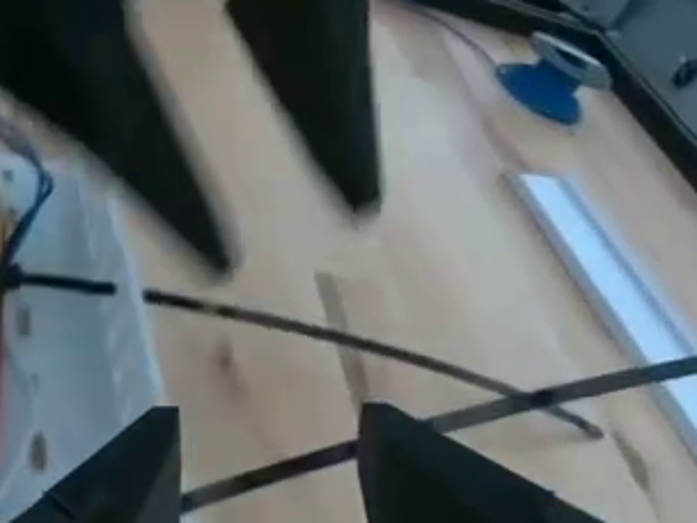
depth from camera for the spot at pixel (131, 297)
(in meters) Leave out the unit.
0.273
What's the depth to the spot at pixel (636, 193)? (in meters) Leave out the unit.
0.564
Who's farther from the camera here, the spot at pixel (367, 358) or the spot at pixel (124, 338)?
spot at pixel (367, 358)
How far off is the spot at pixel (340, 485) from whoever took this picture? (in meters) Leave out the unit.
0.261
